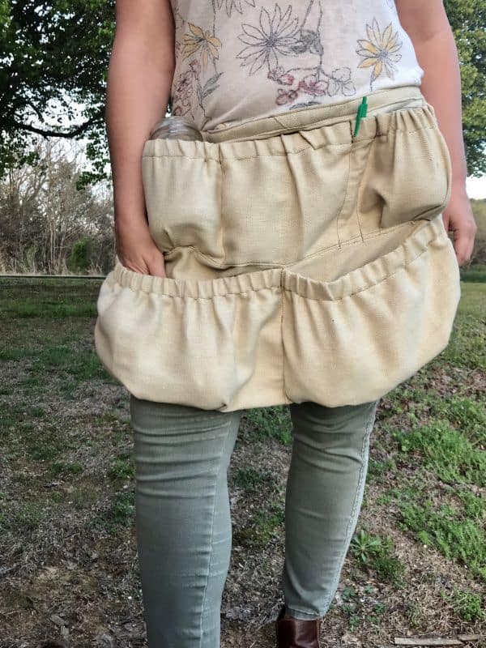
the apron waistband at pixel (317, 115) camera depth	1.27 metres
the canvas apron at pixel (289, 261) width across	0.58 metres
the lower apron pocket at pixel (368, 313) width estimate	0.22 metres
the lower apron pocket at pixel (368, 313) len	0.33 metres
